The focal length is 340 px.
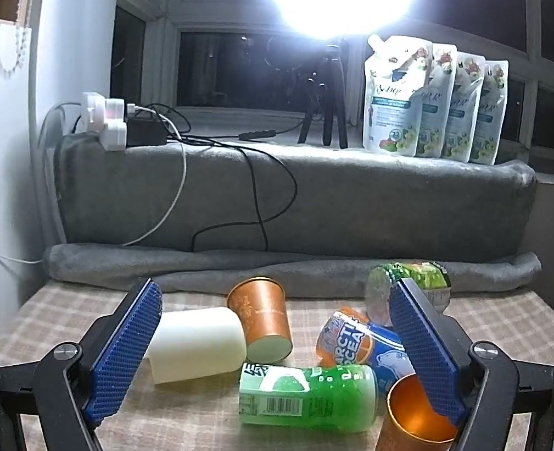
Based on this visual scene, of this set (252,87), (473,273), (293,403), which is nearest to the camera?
(293,403)

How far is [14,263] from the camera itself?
39.8cm

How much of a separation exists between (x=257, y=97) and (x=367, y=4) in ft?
2.51

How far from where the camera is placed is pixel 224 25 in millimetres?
1010

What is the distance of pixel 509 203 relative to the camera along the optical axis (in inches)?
19.18

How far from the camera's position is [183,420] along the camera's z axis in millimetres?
266

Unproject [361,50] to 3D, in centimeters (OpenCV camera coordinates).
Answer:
(27.2, -55.2, 95.5)

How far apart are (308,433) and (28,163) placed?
1.738 feet

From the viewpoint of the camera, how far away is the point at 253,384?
0.26 m

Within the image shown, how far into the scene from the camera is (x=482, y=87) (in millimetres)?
557

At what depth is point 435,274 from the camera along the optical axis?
0.40 m

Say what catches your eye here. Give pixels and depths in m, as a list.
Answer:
- white cup [195,345]: 0.293 m
- blue-orange bottle [359,348]: 0.311 m
- orange metal cup [412,436]: 0.179 m
- orange paper cup [261,318]: 0.345 m
- green bottle [310,397]: 0.249 m

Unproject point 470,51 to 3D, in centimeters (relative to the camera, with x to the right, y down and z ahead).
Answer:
(78.8, -67.9, 106.5)

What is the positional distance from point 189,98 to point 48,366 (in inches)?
47.98

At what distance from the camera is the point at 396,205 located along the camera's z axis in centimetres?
47.9

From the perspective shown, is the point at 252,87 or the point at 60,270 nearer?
the point at 60,270

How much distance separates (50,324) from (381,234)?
0.48m

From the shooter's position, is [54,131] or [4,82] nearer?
[4,82]
